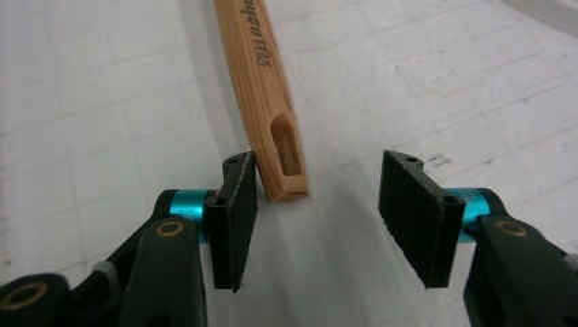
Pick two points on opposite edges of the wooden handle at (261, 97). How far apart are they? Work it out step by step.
Real size: about 1.6 cm
Opposite edges: (239, 103), (288, 91)
Apparent size = sqrt((288 - 239)^2 + (103 - 91)^2) = 50 px
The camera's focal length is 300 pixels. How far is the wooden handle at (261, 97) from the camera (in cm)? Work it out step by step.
Depth = focal length * real size / apparent size = 300 * 1.6 / 50 = 9.6 cm
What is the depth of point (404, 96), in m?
0.131
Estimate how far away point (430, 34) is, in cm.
14.6
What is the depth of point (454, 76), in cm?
13.7
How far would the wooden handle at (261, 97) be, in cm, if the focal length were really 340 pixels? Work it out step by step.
Depth = focal length * real size / apparent size = 340 * 1.6 / 50 = 10.9 cm
